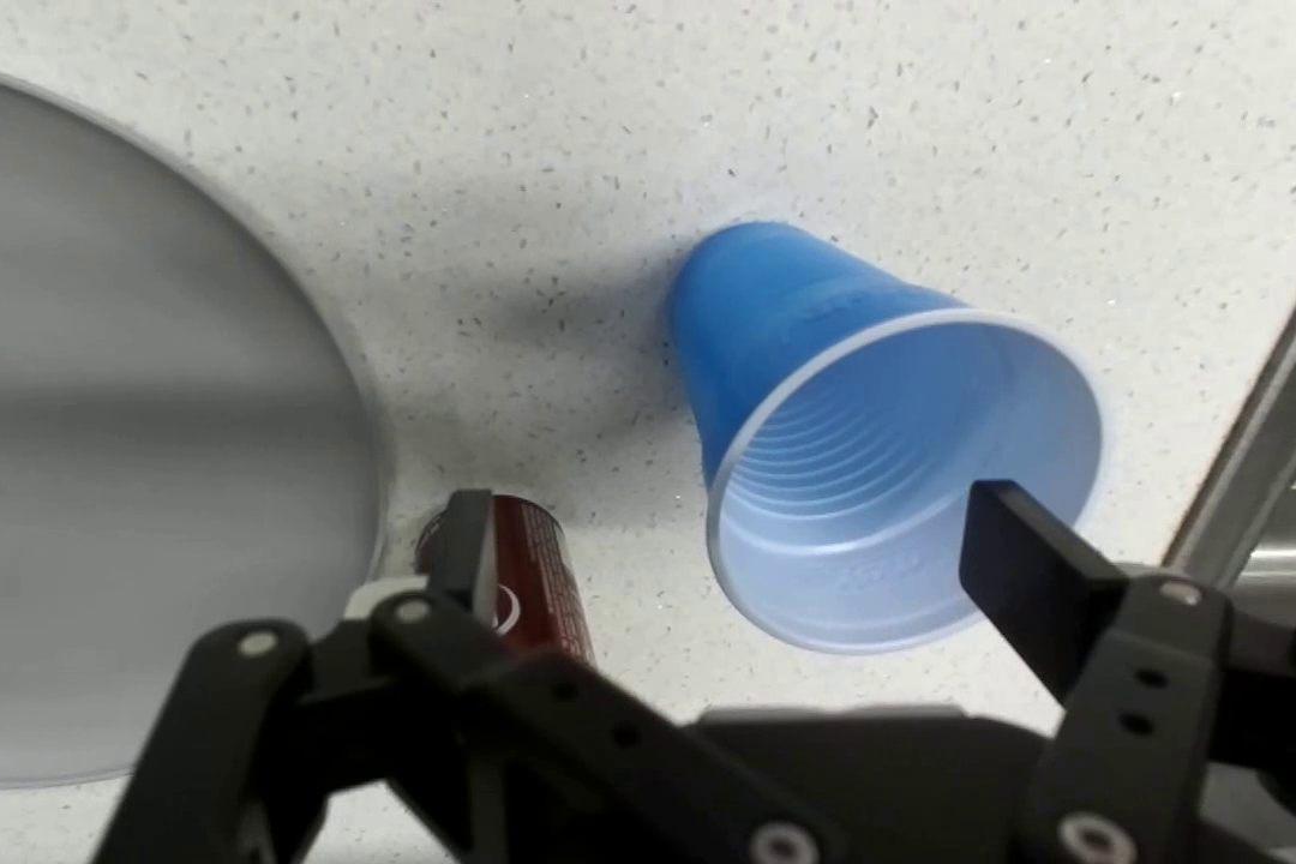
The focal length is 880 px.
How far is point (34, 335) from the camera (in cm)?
26.4
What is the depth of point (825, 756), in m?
0.088
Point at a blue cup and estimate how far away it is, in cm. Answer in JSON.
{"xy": [863, 430], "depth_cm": 25.7}
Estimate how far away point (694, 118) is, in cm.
26.5
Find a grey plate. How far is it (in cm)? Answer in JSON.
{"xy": [84, 454], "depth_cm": 28.6}
